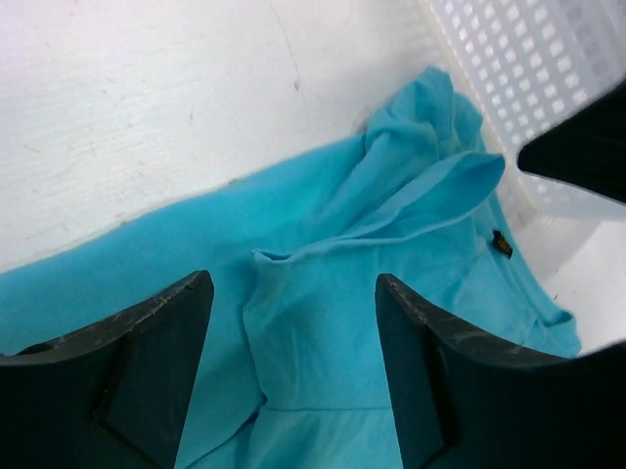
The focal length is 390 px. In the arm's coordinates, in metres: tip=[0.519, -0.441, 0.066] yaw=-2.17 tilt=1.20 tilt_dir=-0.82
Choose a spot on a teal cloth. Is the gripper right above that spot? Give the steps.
Teal cloth: pixel (294, 241)
Spot straight below the gripper: (260, 290)
Error right in the image: about 0.018 m
Error up in the image: about 0.025 m
Image right, in the arm's axes = (cos(yaw), sin(yaw)) = (cos(-2.17), sin(-2.17)) = (-0.564, -0.826)
Image up, in the arm's axes = (-sin(yaw), cos(yaw)) = (0.826, -0.564)
Move = error right * image right + error up * image up = 0.018 * (-0.564, -0.826) + 0.025 * (0.826, -0.564) = (0.010, -0.029) m
New position = tip + move = (0.519, -0.441) + (0.010, -0.029) = (0.529, -0.470) m
Distance to move = sqrt(0.010^2 + (-0.029)^2) = 0.031 m
Lined up (within 0.02 m)? 0.031 >= 0.02, so no
